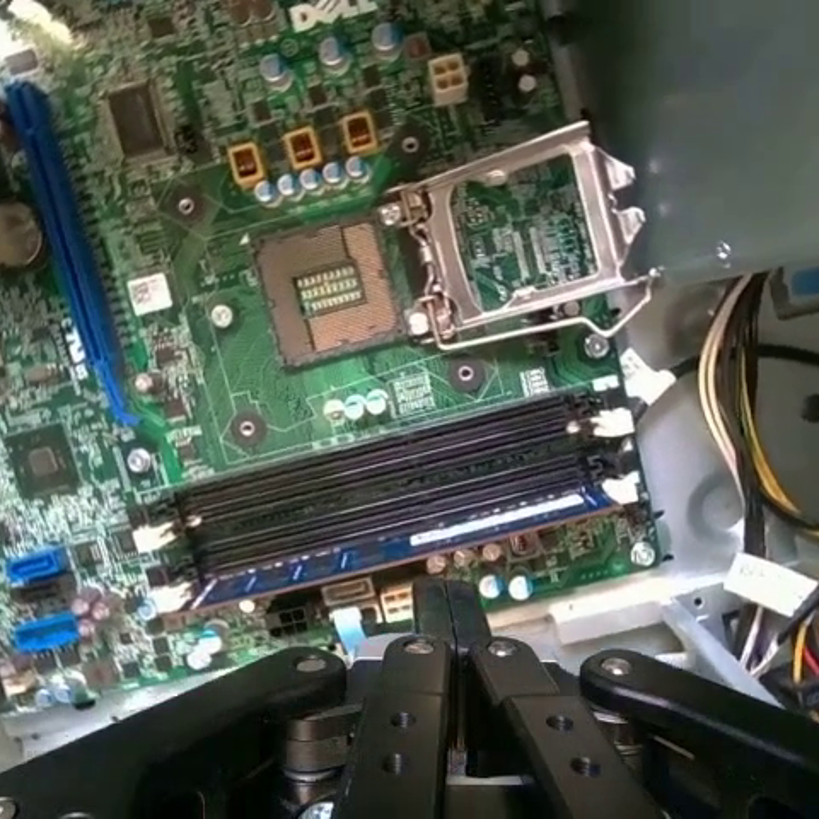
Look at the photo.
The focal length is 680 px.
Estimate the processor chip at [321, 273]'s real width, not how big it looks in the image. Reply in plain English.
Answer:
About 39 millimetres across.
